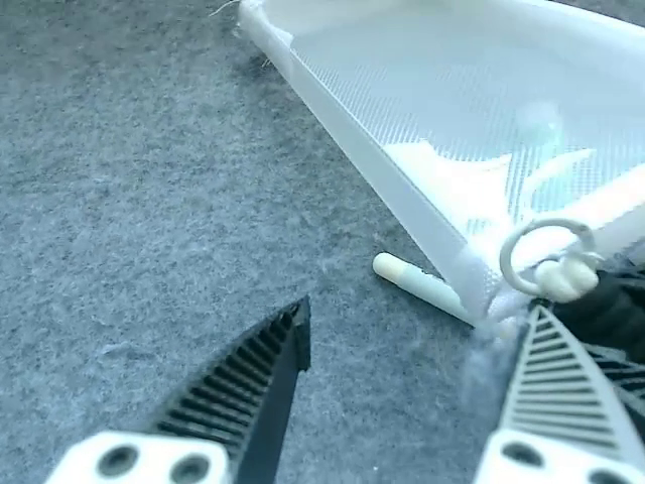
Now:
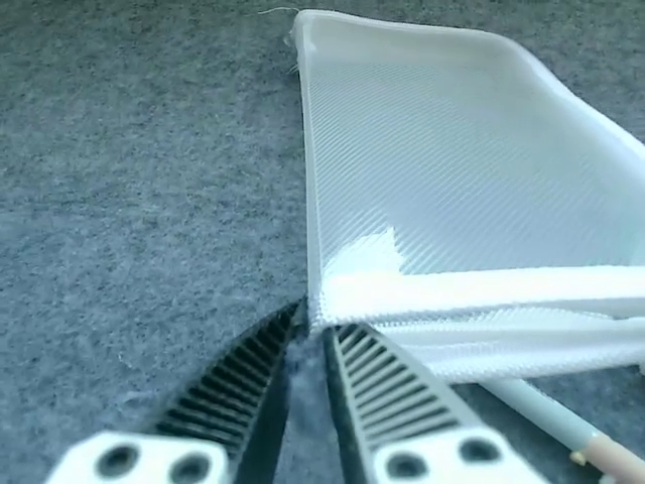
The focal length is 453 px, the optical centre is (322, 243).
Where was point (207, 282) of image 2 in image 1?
[164, 240]
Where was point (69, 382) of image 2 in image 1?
[49, 345]
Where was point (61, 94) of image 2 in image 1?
out of view
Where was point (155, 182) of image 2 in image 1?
[102, 151]
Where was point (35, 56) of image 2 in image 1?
out of view
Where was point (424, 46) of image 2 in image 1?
out of view
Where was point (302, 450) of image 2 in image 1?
hidden
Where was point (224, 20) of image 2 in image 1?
out of view
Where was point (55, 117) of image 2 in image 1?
out of view
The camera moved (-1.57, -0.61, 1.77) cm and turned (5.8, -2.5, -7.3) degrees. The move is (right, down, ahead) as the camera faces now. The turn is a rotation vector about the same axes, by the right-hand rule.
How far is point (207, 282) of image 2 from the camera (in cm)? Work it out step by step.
Same point in image 1: (164, 240)
Lens distortion: small
Without the rotation = (164, 240) rotated by (-5.8, 2.5, 7.3) degrees = (184, 267)
Parallax in x = 184 - 207 = -23 px
Pixels from centre = 184 - 322 = -138 px
Depth = (focal length · move right - pixels from centre · move ahead) / parallax = (453 · (-1.57) - (-138) · 1.77) / (-23) = (-711.21 - (-244.26)) / (-23) = -466.95 / (-23) = 20.3 cm
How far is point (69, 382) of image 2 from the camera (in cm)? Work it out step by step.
Same point in image 1: (49, 345)
Lens distortion: small
Without the rotation = (49, 345) rotated by (-5.8, 2.5, 7.3) degrees = (56, 356)
Parallax in y = 356 - 382 = -26 px
Pixels from centre = 356 - 243 = 113 px
Depth = (focal length · move down - pixels from centre · move ahead) / parallax = (453 · (-0.61) - 113 · 1.77) / (-26) = (-276.33 - 200.01) / (-26) = -476.34 / (-26) = 18.3 cm
